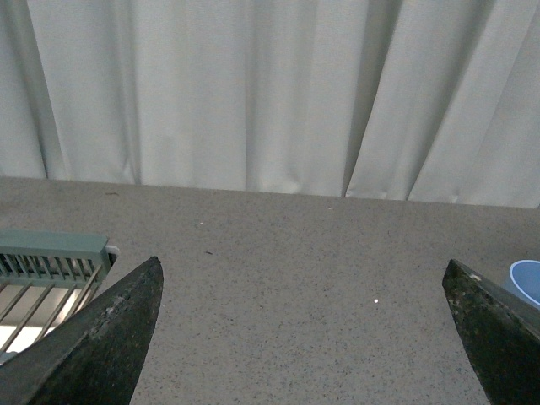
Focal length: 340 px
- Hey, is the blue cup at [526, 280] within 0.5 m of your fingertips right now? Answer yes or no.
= Yes.
